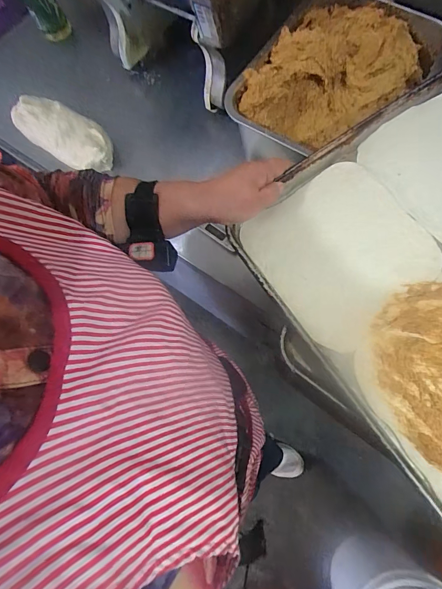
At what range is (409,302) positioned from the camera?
36.7 centimetres

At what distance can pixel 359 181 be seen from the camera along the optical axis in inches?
16.25

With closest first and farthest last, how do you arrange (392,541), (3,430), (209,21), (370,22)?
(3,430) < (209,21) < (370,22) < (392,541)

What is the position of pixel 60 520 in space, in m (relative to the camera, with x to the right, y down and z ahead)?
(-0.075, 0.106, 0.177)

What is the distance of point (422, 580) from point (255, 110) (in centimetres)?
106.5

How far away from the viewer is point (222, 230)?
0.603 meters

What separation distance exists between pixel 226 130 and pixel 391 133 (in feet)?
1.109

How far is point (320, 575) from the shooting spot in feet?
3.535

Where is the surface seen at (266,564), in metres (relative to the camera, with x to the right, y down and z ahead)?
(0.153, 0.863, 1.148)

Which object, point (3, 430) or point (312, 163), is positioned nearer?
point (3, 430)

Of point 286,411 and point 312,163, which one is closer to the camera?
point 312,163

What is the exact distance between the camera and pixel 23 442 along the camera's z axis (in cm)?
18.3

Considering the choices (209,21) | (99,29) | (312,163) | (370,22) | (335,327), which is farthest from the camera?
(99,29)

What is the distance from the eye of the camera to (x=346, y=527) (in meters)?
1.138

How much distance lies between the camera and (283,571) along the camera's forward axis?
112.0 centimetres

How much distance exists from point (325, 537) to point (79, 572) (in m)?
1.240

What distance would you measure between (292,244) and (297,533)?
3.799ft

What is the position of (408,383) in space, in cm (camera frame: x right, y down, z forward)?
(19.6, 9.1, 34.6)

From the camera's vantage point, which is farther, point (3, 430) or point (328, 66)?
point (328, 66)

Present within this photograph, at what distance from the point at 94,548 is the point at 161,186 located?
1.042 feet

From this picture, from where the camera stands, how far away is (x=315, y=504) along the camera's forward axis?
4.000ft

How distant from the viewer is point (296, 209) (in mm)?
421

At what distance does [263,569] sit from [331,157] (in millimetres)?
1281
